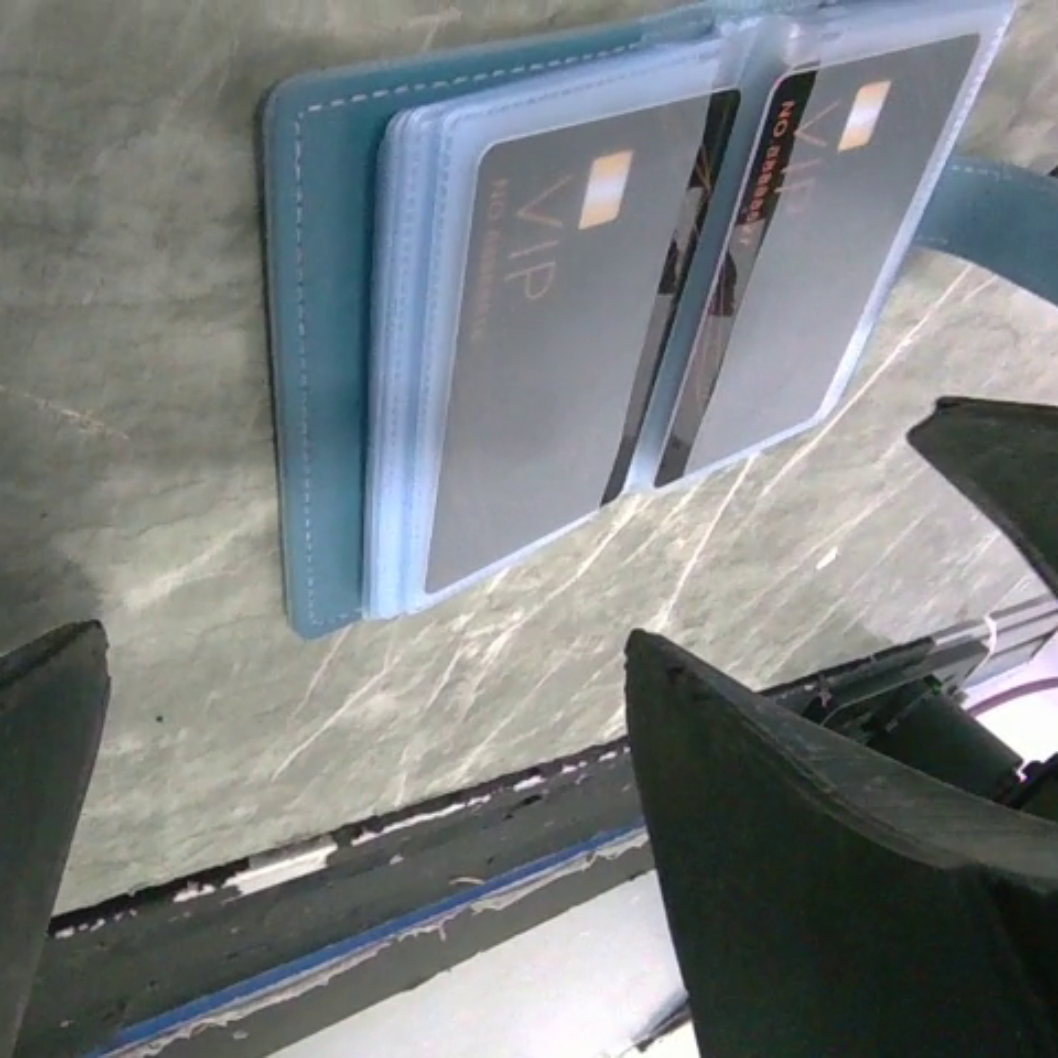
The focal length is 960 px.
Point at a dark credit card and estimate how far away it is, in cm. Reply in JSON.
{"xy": [860, 111], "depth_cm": 16.0}
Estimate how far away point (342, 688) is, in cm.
21.1
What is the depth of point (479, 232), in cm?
13.1
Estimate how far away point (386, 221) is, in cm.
12.4
